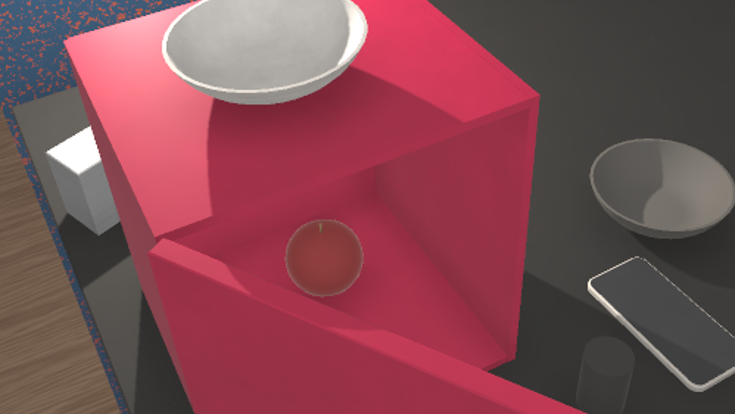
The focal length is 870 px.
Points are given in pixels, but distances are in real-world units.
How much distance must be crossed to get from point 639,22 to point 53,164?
2.518 feet

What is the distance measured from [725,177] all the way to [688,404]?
10.09 inches

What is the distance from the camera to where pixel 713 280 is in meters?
0.829

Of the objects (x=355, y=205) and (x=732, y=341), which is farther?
(x=355, y=205)

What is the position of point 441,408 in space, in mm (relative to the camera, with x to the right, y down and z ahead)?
(36, 99, 438)

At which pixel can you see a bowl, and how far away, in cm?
(662, 187), 91.9 cm

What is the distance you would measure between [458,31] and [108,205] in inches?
17.48

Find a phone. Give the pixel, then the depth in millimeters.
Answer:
(669, 324), 783 millimeters

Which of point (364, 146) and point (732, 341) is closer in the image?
point (364, 146)

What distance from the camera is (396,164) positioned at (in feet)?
2.774

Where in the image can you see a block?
(83, 181)

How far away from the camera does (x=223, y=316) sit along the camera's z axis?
49.3cm

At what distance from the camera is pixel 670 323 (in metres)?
0.784

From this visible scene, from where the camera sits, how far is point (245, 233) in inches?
34.51

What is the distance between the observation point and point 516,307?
0.725 metres

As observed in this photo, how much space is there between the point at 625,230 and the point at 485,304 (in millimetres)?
200

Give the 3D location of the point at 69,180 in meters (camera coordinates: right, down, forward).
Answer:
(-0.301, -0.027, 0.879)

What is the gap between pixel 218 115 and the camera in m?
0.583

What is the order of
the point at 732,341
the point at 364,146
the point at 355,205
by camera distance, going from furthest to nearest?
the point at 355,205
the point at 732,341
the point at 364,146

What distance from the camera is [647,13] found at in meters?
1.179
